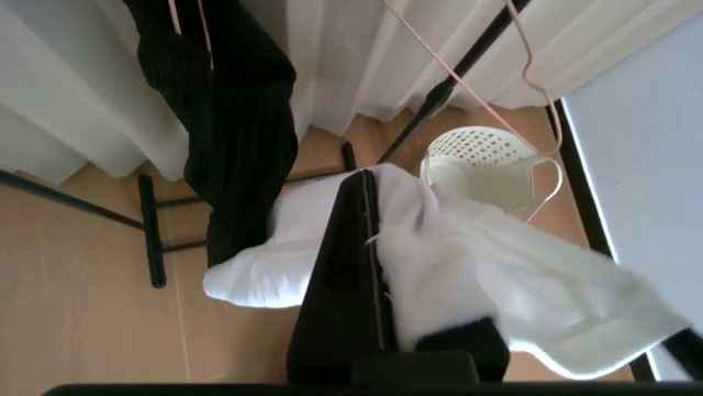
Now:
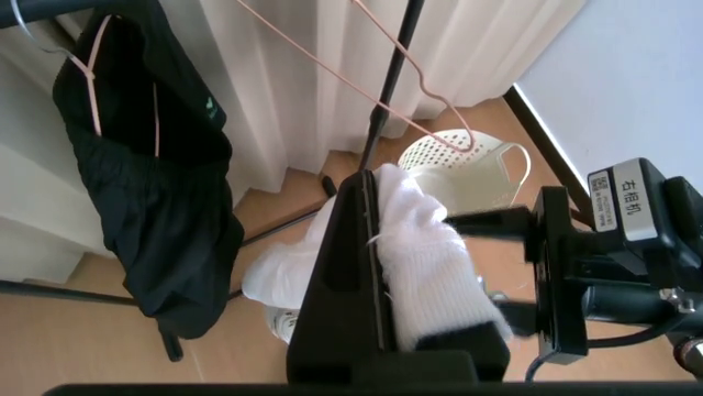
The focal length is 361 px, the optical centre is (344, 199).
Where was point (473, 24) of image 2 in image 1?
[549, 21]
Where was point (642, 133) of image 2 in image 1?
[682, 180]
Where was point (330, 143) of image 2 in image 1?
[359, 107]
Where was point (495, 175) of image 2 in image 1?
[520, 185]
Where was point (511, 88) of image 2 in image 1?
[557, 100]
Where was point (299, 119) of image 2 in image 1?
[339, 76]
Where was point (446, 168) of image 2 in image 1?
[470, 165]
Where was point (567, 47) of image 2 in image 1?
[632, 71]
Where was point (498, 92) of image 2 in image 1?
[542, 102]
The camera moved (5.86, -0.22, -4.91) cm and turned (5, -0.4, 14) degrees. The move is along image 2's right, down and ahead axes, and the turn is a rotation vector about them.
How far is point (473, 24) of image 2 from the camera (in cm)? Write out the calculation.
Match in image 1: (549, 21)
Lens distortion: small
Without the rotation = (549, 21) rotated by (-5, 0.4, -14) degrees = (500, 16)
Disparity in x = 500 - 473 = 27 px
Pixels from centre = 500 - 344 = 156 px
Depth = (focal length * move right - pixels from centre * move ahead) / disparity = (361 * 5.86 - 156 * (-4.91)) / 27 = (2115.46 - (-765.96)) / 27 = 2881.42 / 27 = 106.7 cm
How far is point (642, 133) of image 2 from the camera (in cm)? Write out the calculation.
Match in image 1: (682, 180)
Lens distortion: small
Without the rotation = (682, 180) rotated by (-5, 0.4, -14) degrees = (672, 130)
Disparity in x = 672 - 642 = 30 px
Pixels from centre = 672 - 344 = 328 px
Depth = (focal length * move right - pixels from centre * move ahead) / disparity = (361 * 5.86 - 328 * (-4.91)) / 30 = (2115.46 - (-1610.48)) / 30 = 3725.94 / 30 = 124.2 cm
